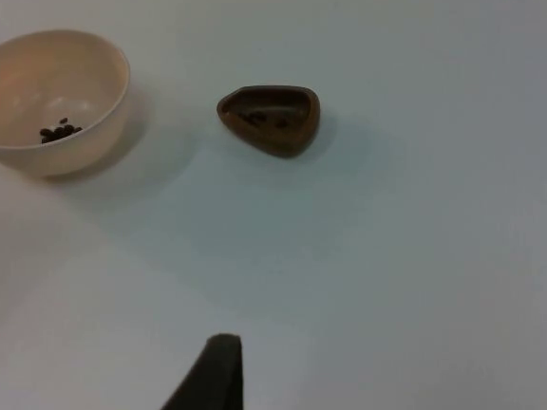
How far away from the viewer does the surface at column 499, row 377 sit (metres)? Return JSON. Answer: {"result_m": 0.379}
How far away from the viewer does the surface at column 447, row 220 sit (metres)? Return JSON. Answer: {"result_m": 0.458}
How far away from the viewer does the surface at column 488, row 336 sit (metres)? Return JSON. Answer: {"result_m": 0.397}
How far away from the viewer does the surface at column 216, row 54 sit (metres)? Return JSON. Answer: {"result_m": 0.596}
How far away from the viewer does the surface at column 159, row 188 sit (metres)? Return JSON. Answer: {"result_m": 0.491}
